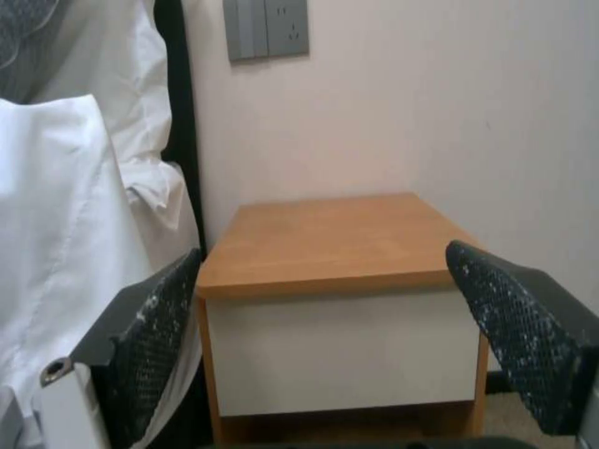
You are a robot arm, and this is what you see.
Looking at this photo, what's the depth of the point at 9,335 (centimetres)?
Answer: roughly 12.4cm
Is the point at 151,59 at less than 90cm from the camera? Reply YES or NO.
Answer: YES
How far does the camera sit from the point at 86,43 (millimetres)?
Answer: roughly 454mm
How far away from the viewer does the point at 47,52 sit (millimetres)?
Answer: roughly 407mm
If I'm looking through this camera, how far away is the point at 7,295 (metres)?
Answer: roughly 0.124m
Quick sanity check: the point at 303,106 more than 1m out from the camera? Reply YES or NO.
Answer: NO
